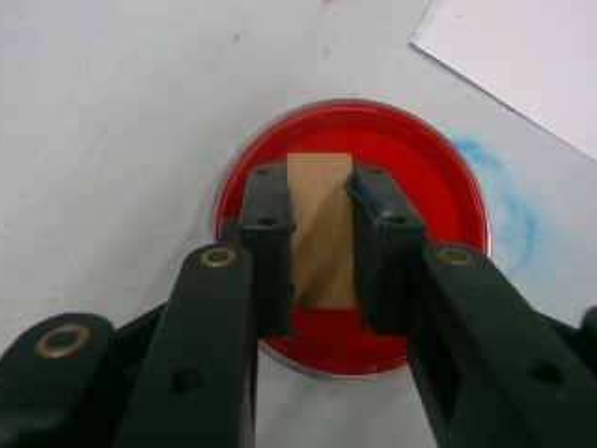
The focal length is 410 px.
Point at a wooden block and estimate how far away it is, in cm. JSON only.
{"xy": [318, 172], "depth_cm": 10.0}
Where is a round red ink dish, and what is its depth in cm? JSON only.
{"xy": [368, 129], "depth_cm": 11.8}
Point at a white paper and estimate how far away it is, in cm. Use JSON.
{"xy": [581, 60], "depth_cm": 13.5}
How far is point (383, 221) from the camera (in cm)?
8.1
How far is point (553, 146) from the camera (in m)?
0.131
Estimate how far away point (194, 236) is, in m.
0.125
